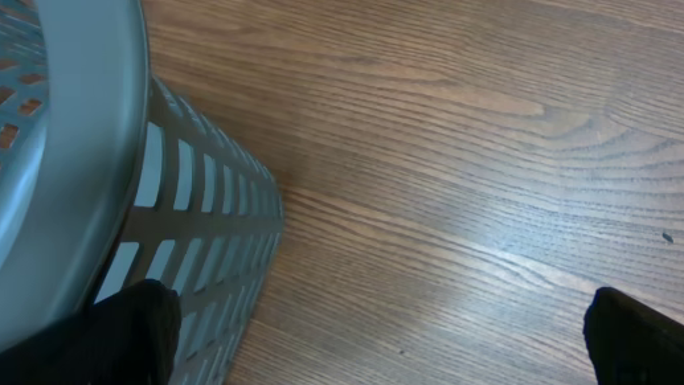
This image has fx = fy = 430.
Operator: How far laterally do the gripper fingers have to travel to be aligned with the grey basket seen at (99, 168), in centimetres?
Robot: 5.1 centimetres left, more or less.
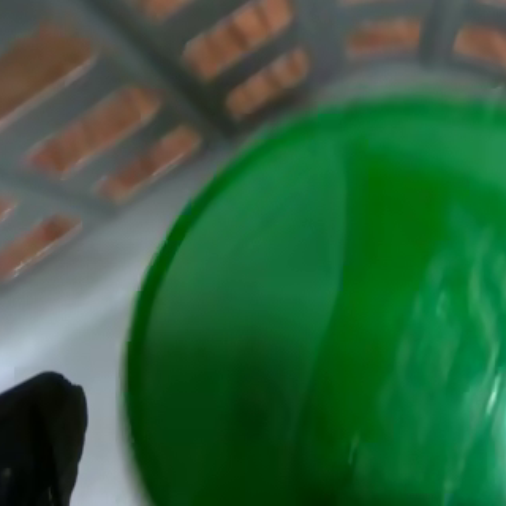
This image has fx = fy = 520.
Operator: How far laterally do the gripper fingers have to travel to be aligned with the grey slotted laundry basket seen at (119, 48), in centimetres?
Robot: 3.1 centimetres left, more or less.
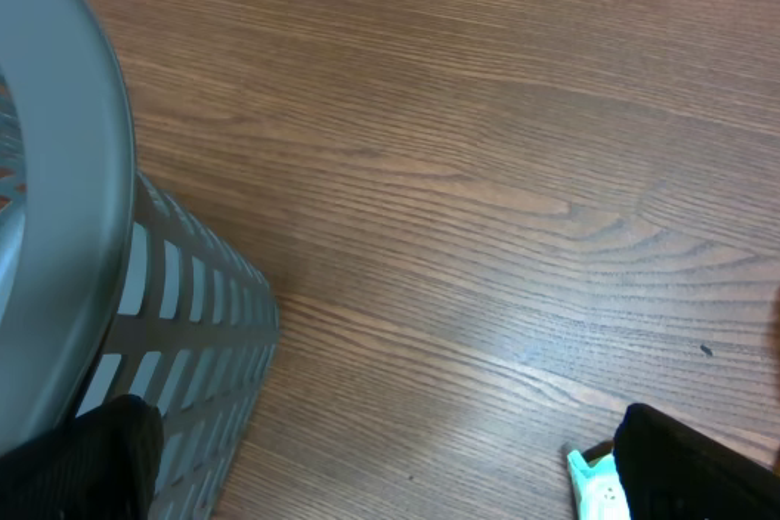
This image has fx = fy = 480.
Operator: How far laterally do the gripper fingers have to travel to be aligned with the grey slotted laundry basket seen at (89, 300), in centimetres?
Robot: 5.0 centimetres left, more or less.
